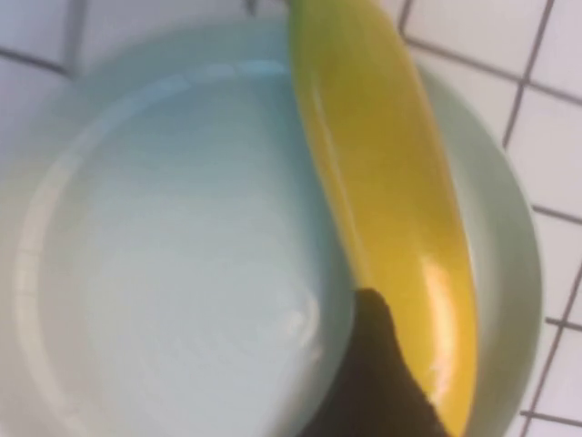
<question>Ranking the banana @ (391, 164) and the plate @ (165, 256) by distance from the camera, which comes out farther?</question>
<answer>Between the banana @ (391, 164) and the plate @ (165, 256), the more distant from the lens is the plate.</answer>
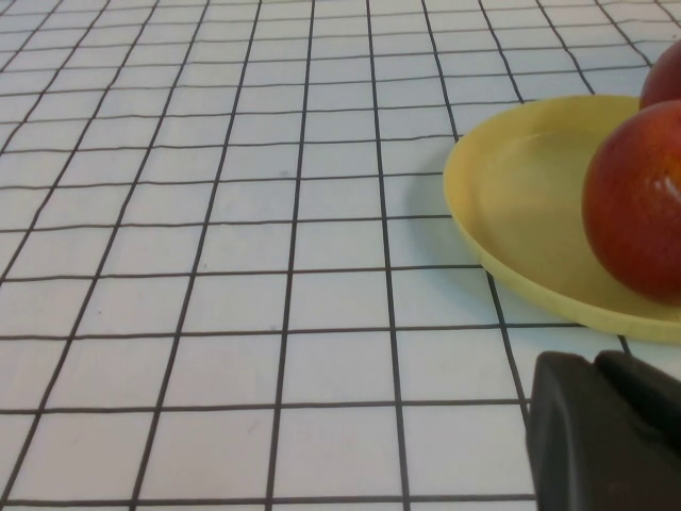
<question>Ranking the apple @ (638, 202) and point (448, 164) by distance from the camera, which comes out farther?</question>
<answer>Between the apple @ (638, 202) and point (448, 164), the more distant from the lens is point (448, 164).</answer>
